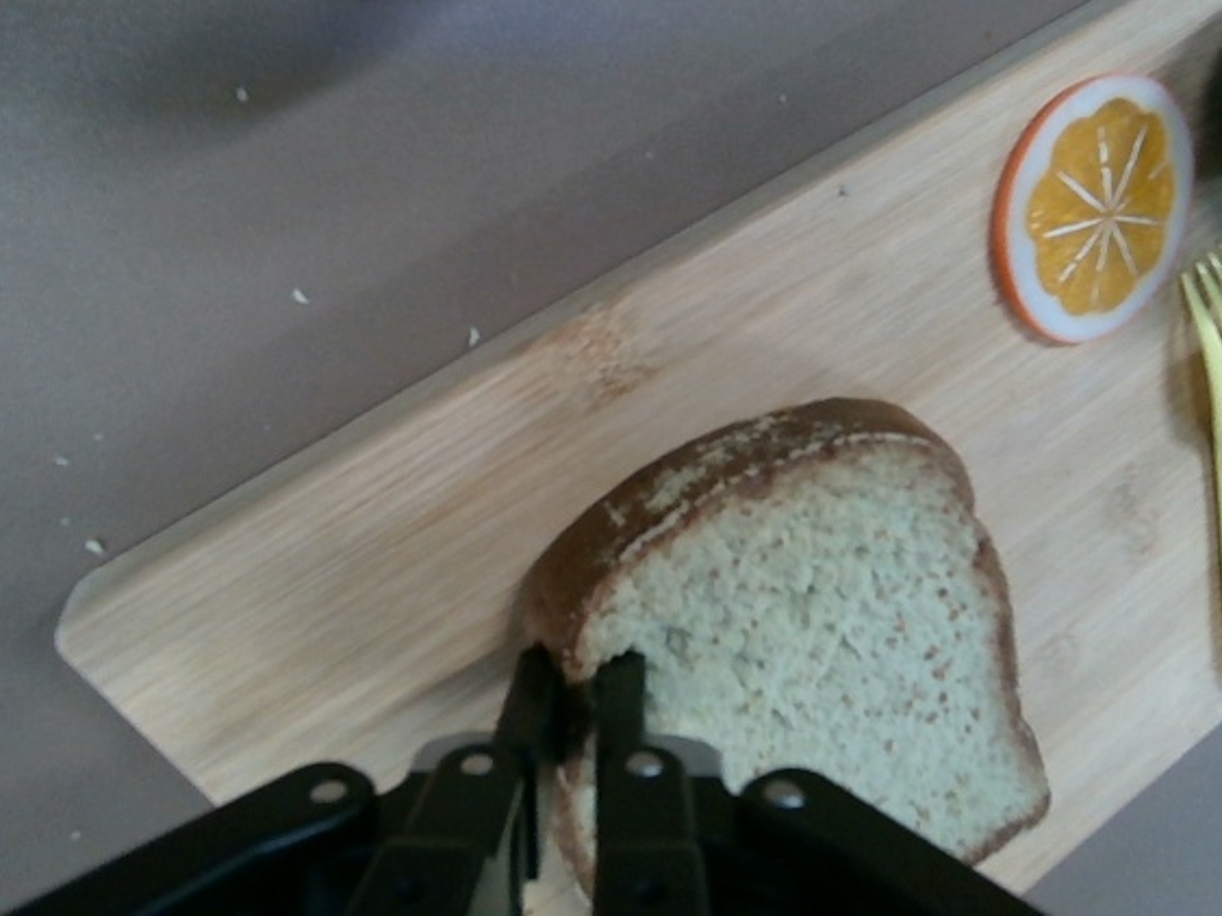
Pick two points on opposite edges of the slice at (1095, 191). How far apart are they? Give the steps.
Physical size ≈ 5.7 cm
Edge pixels: (1059, 338), (1125, 75)
Apparent size = √((1125 − 1059)² + (338 − 75)²) = 271 px
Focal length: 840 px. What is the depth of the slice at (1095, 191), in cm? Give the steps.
Distance from the camera = focal length × physical size / apparent size = 840 × 5.7 / 271 = 17.7 cm
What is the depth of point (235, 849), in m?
0.10
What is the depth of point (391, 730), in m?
0.16
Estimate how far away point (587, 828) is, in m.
0.15
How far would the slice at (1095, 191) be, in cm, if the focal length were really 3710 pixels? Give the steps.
Distance from the camera = focal length × physical size / apparent size = 3710 × 5.7 / 271 = 78.0 cm
